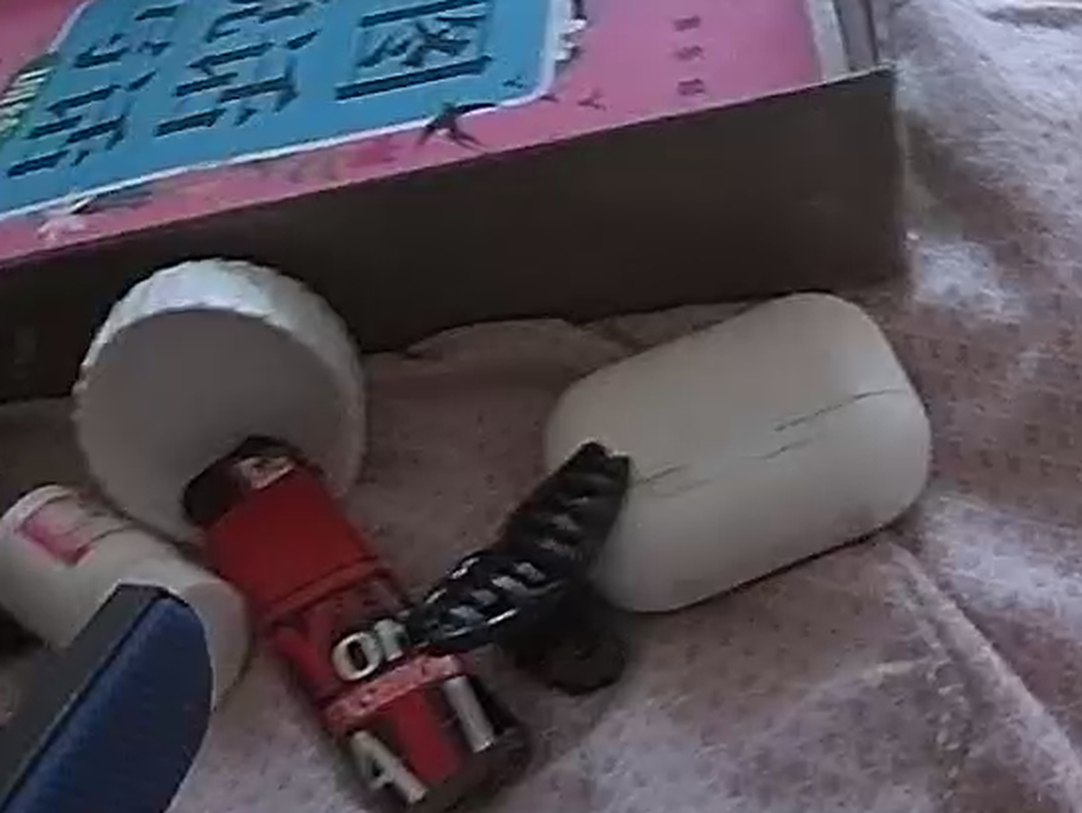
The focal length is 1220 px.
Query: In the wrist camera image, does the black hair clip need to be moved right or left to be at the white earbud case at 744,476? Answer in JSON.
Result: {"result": "right"}
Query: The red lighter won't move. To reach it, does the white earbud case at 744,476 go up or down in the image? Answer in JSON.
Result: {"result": "down"}
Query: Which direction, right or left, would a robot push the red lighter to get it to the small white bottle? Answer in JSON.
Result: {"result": "left"}
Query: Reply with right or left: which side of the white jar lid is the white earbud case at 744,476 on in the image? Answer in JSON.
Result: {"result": "right"}
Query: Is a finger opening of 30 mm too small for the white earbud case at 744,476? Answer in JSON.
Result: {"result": true}
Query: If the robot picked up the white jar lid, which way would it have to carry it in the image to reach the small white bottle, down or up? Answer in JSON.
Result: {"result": "down"}
